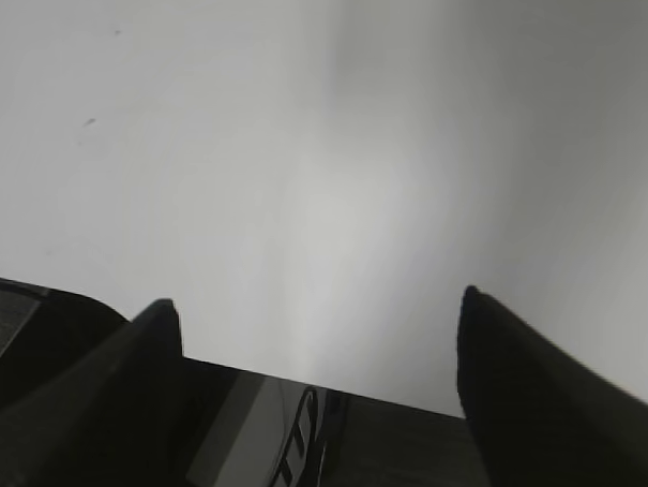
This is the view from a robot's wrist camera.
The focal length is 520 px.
(1) Tell me the distance between the camera and the spot at 499,328. No need to be exact.
Solution: I'd say 0.10 m.
(2) Please tell me the depth of the spot at 629,430 as seen from the camera. No need to be exact.
Solution: 0.07 m or so.
(3) I want to know how far the spot at 359,448 is from the camera. No need to be exact.
Solution: 1.17 m.
